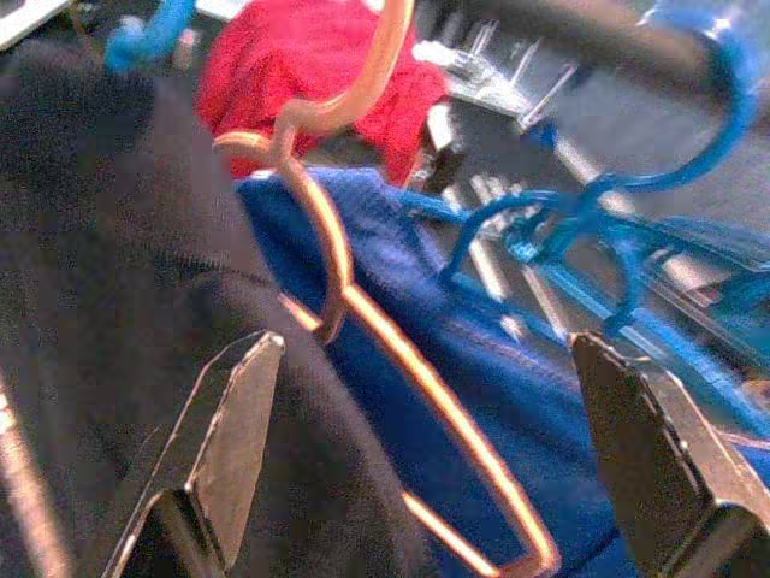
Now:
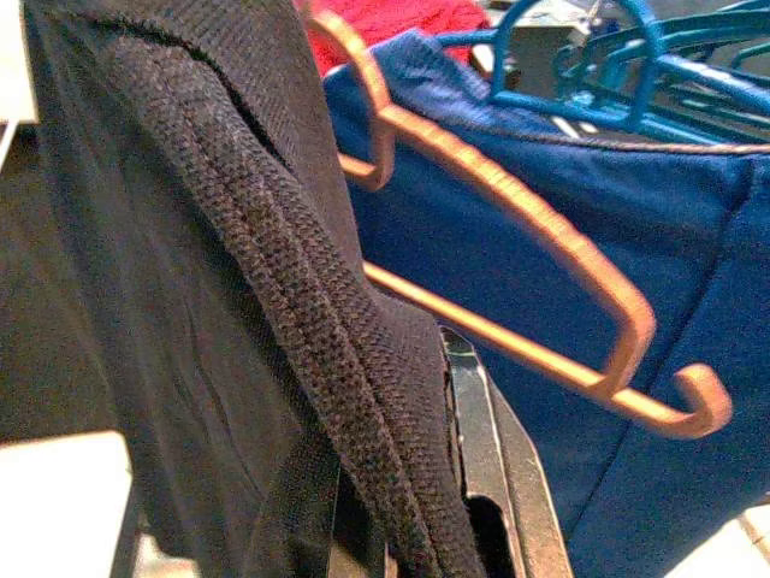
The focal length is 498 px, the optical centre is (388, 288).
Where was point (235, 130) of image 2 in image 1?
moved
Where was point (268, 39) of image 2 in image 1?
moved
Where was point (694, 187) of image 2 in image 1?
hidden
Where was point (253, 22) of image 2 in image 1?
moved
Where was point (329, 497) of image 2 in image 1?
on the gripper
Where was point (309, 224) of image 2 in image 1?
moved
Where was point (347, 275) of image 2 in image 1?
moved
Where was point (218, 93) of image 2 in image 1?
moved
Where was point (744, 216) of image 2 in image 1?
hidden
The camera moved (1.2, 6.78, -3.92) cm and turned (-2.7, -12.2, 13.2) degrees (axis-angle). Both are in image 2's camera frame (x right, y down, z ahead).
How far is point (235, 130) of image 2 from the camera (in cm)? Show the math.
In image 1: it moved, so can't triangulate
Depth by eye ≈ 6.3 cm
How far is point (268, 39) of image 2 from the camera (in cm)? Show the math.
In image 1: it moved, so can't triangulate
Depth by eye ≈ 7.6 cm
